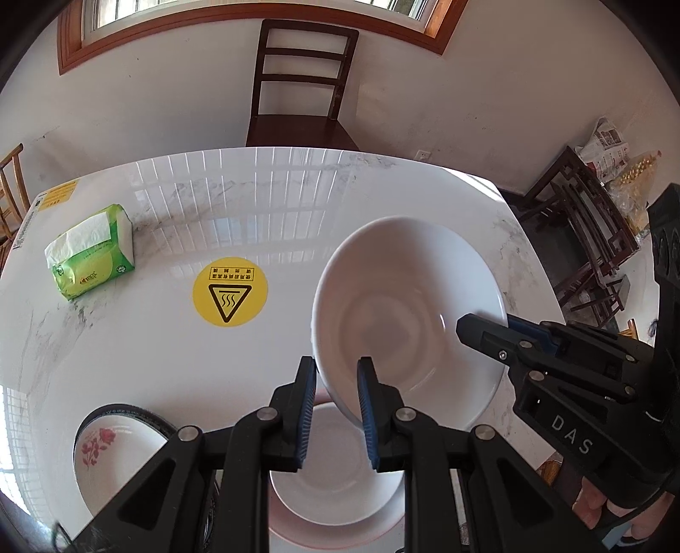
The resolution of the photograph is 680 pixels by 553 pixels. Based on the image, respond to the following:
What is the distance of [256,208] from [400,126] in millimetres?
1030

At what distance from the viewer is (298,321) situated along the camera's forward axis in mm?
314

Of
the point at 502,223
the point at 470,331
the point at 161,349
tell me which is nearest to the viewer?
the point at 470,331

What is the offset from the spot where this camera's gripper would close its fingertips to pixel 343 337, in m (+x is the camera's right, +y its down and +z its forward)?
(0.005, -0.009, 0.022)

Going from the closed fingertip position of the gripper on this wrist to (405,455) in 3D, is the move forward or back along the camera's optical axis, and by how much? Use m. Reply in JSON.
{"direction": "back", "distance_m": 0.067}

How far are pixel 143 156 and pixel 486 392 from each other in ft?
4.239

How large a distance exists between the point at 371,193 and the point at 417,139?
962mm

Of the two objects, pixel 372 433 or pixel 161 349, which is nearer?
pixel 372 433

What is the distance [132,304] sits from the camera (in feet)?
0.880

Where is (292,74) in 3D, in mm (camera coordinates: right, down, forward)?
(-155, -792, 685)

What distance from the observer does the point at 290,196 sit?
1.336ft

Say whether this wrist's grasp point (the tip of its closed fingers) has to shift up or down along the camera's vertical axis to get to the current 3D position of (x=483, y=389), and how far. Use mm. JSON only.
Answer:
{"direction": "down", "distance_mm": 22}

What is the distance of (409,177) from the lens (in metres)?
0.515

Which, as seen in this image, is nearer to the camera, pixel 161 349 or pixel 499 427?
pixel 161 349

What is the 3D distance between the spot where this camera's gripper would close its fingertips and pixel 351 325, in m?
0.032

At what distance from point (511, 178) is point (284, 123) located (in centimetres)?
166.4

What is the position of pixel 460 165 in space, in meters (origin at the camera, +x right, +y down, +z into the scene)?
(0.763, -0.786, 1.320)

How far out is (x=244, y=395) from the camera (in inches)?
10.22

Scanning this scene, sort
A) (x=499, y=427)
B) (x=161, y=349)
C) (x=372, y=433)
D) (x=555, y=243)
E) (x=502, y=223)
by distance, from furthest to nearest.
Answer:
(x=555, y=243) > (x=502, y=223) > (x=499, y=427) > (x=161, y=349) > (x=372, y=433)

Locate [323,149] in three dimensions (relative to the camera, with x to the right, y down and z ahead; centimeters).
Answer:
(-2.6, -30.6, 49.3)

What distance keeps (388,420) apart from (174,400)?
0.267 meters

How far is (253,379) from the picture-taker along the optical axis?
0.271m

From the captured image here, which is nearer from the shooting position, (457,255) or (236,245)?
(457,255)

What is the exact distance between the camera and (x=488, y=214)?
540mm

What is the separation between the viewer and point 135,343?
24.9cm

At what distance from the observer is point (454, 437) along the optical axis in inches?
2.65

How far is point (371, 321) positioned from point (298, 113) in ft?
3.417
